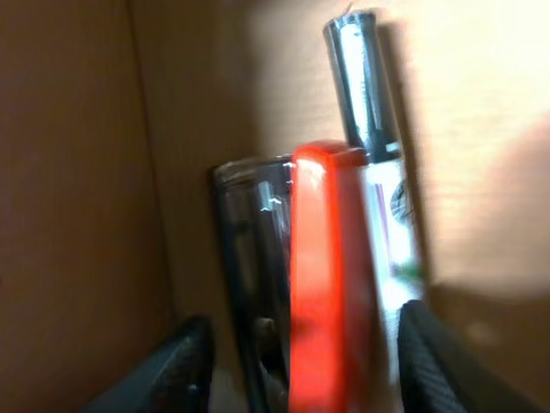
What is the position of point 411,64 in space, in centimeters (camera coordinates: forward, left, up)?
(10.1, -3.8, 3.9)

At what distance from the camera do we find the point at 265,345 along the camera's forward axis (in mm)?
108

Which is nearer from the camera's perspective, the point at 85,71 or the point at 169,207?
the point at 85,71

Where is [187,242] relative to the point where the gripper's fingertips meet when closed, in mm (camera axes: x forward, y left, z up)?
(32, 34, 22)

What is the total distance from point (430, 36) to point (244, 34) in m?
0.052

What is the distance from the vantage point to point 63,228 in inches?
3.66

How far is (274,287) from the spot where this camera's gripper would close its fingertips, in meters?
0.016

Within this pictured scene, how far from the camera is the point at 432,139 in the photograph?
0.104 metres

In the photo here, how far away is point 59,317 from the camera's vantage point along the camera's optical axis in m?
0.092

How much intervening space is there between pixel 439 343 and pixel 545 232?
0.209 feet

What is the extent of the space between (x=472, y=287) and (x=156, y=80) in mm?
117

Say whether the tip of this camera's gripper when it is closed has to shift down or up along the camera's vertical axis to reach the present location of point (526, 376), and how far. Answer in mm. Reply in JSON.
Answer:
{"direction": "down", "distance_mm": 19}

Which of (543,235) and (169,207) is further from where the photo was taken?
(169,207)

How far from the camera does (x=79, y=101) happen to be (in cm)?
9.8

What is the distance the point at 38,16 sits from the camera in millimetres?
88

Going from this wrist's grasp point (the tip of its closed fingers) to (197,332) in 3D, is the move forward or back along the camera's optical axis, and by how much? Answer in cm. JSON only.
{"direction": "back", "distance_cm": 1.8}

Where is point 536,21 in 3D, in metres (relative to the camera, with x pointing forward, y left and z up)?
(0.093, -0.069, 0.049)

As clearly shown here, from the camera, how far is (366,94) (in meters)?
0.093

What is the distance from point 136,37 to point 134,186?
1.80 inches

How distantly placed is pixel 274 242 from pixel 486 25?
0.082 m

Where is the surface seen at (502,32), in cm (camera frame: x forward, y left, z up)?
(9.5, -6.1, 4.6)

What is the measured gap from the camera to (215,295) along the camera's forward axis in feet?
0.425

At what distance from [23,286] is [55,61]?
0.053 metres

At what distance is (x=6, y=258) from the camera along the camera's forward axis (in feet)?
0.262
